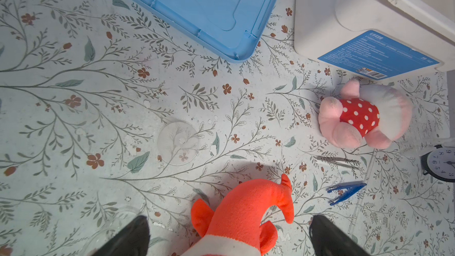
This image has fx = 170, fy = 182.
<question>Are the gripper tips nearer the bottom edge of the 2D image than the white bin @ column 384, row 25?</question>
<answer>Yes.</answer>
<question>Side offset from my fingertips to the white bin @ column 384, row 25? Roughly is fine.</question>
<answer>Approximately 21 centimetres to the right.</answer>
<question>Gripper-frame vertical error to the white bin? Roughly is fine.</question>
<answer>Nudge it 10 centimetres up.</answer>
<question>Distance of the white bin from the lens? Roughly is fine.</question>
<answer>About 24 centimetres from the camera.</answer>
